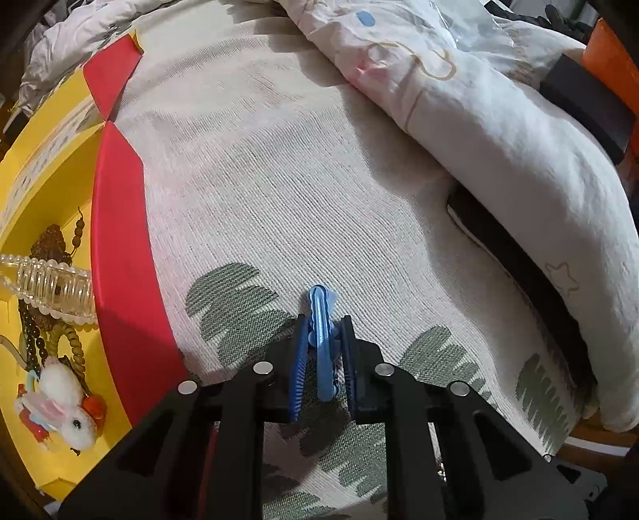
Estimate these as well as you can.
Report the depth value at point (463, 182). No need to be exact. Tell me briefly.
Estimated at 14 centimeters.

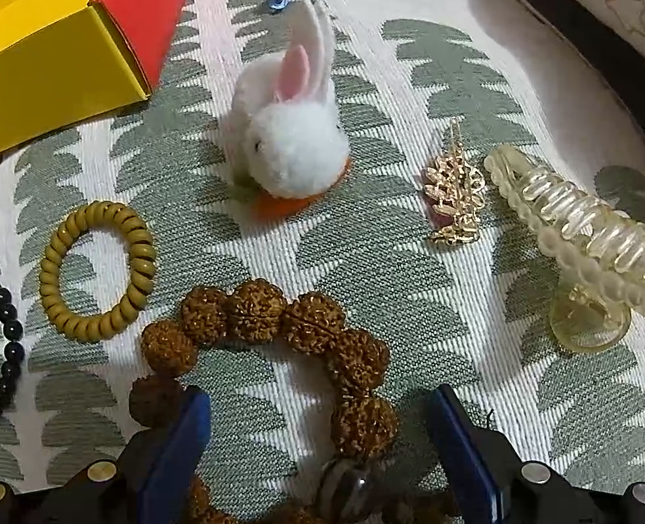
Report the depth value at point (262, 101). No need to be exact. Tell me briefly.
Estimated at 11 centimeters.

